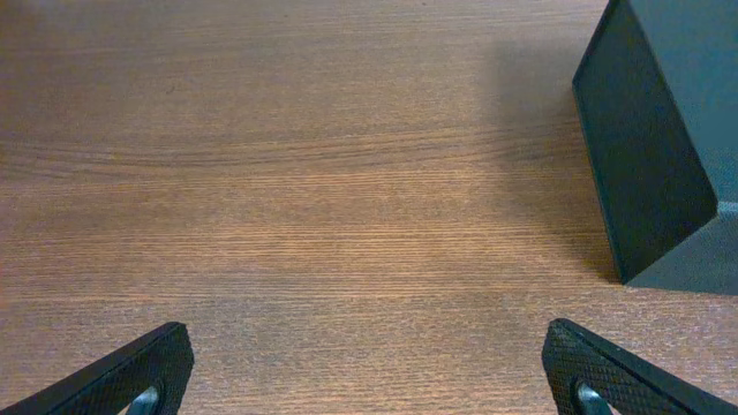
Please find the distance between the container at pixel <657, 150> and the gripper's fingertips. 0.191 m
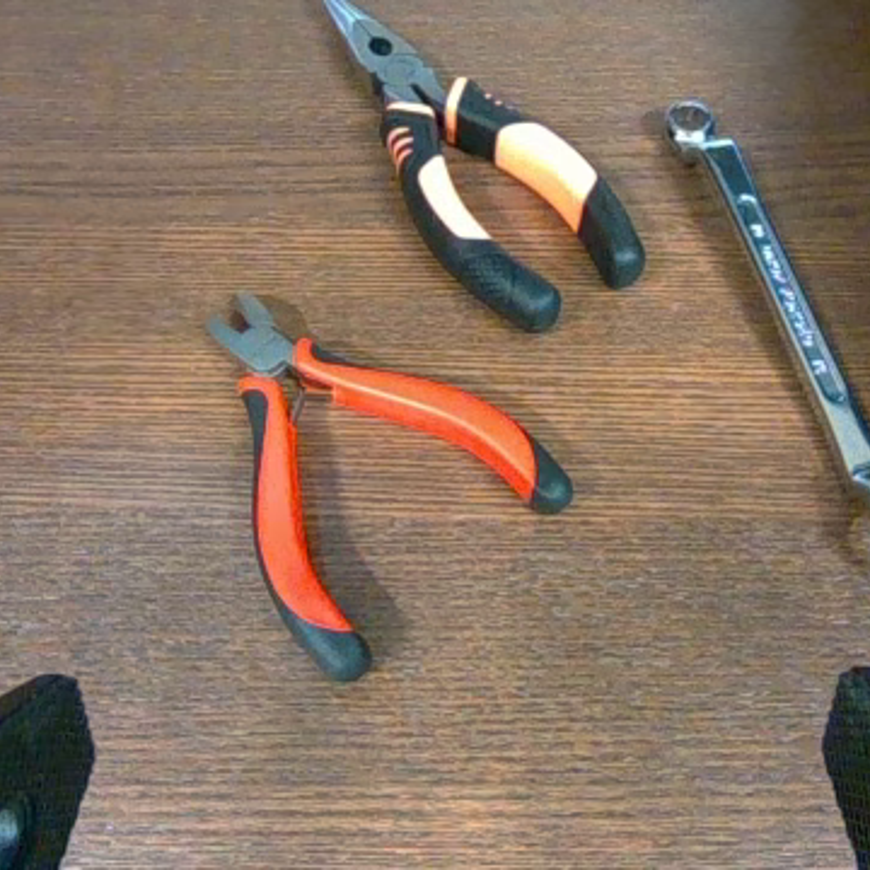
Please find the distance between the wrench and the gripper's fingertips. 0.164 m
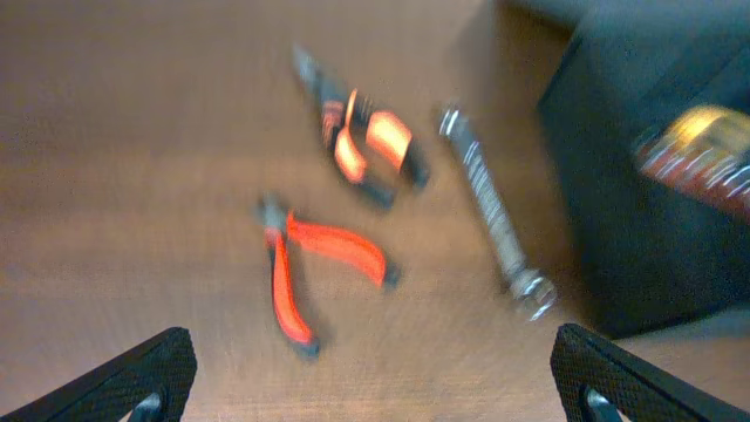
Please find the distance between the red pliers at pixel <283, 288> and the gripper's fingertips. 0.145 m
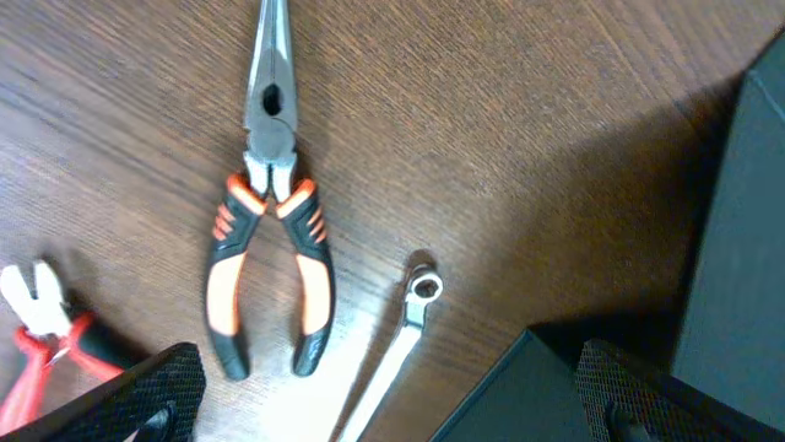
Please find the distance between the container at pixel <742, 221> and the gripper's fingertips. 0.203 m
